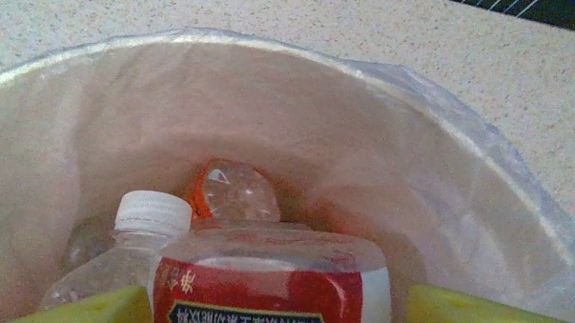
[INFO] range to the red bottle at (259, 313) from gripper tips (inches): 0.3
